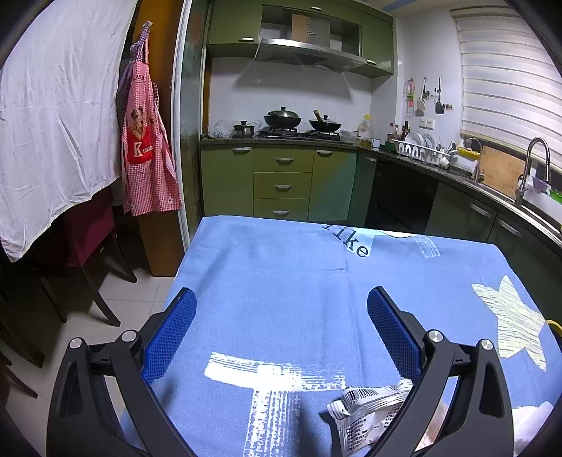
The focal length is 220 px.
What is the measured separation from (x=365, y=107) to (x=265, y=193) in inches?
59.73

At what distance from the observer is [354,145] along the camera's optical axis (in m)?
1.610

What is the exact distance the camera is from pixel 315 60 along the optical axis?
4.798 ft

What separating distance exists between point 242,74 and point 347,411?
87.05 inches

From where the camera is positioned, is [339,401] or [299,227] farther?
[299,227]

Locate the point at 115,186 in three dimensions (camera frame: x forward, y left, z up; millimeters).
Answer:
(988, 964, 269)

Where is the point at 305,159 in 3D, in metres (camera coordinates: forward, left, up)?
(1.590, -0.209, 0.557)

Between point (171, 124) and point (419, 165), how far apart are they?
53.18 inches

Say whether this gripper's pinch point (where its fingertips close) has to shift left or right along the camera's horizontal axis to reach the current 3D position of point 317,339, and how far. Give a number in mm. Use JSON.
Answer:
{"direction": "right", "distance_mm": 36}

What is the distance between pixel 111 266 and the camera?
4.111 ft

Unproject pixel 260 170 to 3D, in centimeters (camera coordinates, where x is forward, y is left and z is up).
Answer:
(156.4, 13.7, 46.2)

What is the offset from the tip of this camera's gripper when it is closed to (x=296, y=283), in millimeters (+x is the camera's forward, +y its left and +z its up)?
(122, -22, -26)

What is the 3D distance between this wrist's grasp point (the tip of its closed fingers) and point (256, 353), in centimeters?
8.3

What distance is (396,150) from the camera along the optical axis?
146.4 cm

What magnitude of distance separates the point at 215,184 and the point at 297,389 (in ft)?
5.151

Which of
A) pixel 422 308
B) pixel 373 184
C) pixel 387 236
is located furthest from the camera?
pixel 373 184

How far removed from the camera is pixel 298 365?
15.8 centimetres

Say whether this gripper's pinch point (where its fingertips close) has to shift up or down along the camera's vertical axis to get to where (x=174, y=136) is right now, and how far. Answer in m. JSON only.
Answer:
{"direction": "up", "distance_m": 0.478}

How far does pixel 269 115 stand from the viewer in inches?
62.51

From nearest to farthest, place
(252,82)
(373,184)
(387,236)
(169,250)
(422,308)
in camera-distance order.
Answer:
(422,308), (387,236), (169,250), (373,184), (252,82)

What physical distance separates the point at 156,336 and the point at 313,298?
187 millimetres

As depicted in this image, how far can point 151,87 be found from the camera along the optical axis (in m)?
0.709

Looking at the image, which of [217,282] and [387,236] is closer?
[217,282]

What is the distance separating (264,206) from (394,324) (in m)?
1.652

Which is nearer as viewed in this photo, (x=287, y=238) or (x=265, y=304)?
(x=265, y=304)

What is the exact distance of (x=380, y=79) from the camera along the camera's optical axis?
167.1 cm

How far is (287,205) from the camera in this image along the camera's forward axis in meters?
1.738
